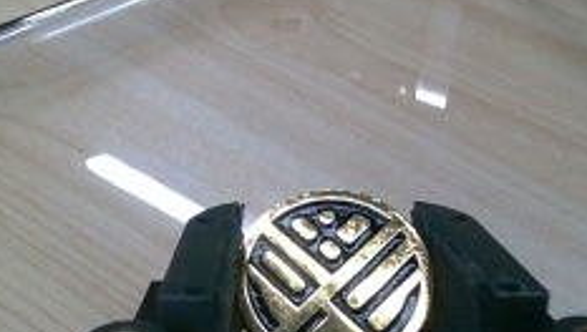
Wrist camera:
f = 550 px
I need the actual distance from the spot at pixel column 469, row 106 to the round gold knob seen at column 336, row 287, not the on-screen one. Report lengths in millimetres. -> 104 millimetres
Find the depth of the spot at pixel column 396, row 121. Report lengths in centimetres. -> 16.2 centimetres
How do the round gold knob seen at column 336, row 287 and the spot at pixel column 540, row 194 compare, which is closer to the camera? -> the round gold knob seen at column 336, row 287
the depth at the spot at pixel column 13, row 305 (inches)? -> 5.3 inches
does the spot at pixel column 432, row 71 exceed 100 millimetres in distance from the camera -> yes
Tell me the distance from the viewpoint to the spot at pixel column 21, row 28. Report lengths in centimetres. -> 18.4 centimetres
